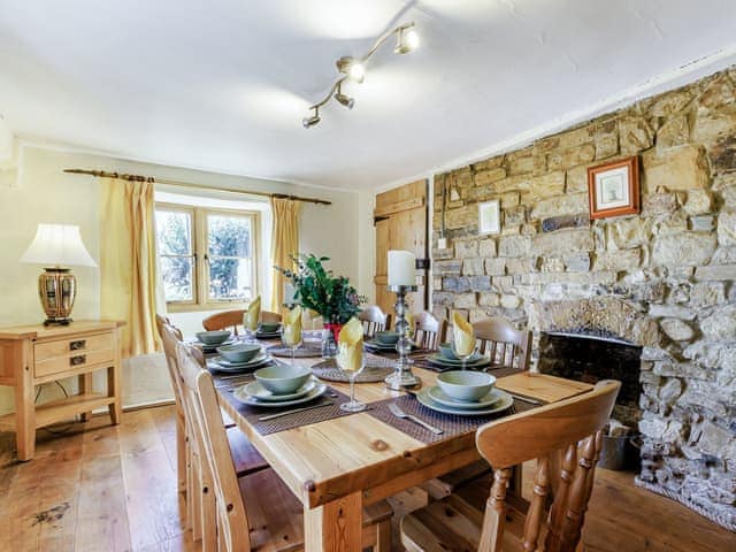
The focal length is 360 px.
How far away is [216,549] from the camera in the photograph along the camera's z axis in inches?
50.9

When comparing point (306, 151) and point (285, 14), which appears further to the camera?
point (306, 151)

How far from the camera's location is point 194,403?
995 mm

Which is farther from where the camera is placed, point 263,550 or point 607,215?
point 607,215

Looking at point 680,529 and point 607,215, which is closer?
point 680,529

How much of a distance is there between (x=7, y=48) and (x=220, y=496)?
2.13m

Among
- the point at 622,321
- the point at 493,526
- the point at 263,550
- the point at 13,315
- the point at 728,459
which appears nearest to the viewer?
the point at 493,526

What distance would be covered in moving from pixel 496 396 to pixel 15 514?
2.34 metres

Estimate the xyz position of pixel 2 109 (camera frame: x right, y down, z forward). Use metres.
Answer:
(-2.26, -1.03, 2.23)

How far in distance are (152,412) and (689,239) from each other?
12.9 feet

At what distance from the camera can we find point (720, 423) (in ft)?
5.59

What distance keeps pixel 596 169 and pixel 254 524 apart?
2.48 metres

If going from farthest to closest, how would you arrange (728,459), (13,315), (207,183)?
(207,183), (13,315), (728,459)

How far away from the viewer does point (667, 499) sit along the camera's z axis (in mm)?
1841

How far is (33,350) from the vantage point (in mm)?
2340

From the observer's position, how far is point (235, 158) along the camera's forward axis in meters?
3.16

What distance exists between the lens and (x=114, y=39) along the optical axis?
157cm

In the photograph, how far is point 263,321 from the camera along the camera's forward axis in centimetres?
268

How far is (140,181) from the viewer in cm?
309

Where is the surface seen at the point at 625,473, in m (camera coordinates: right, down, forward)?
(1.50, 1.15, 2.11)

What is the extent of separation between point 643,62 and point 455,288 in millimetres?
1948

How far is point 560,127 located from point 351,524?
2602mm

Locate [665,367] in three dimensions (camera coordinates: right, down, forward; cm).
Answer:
(155, 48, 188)
